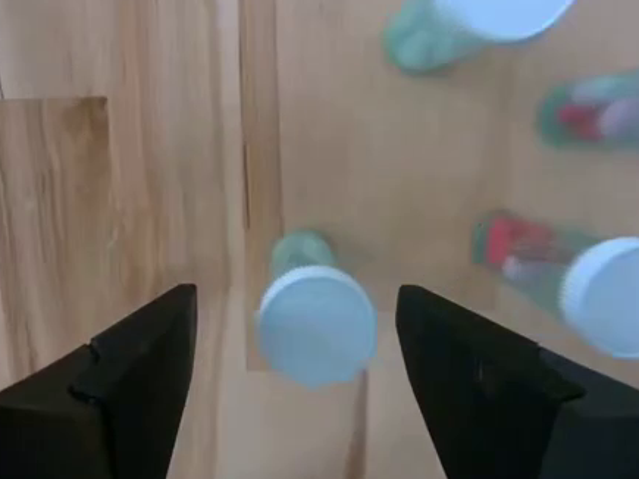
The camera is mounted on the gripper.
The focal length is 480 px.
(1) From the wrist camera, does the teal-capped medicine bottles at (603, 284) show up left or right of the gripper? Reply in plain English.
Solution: The lateral correction needed for the teal-capped medicine bottles at (603, 284) is to the right.
